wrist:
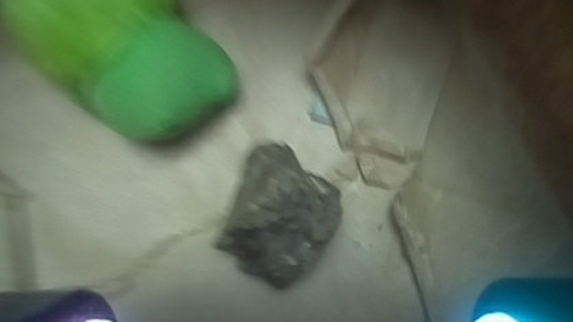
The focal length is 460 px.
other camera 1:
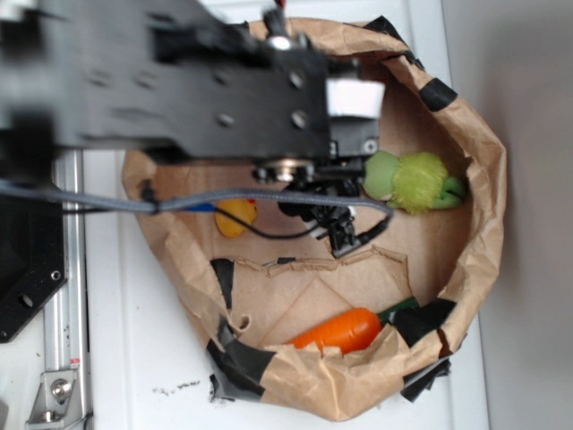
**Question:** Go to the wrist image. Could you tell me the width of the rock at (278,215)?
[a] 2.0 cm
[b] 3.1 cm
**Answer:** b

